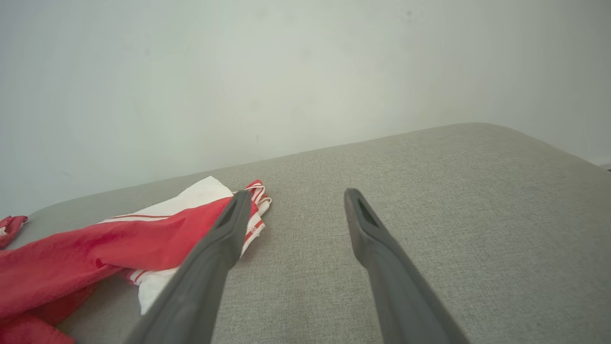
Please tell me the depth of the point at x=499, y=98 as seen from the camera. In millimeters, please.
approx. 560 mm
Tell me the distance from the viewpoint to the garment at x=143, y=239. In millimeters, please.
approx. 230 mm
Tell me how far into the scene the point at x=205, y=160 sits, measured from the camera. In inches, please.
approx. 25.0 in
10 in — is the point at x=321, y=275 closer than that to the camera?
yes
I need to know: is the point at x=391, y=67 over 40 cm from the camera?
yes
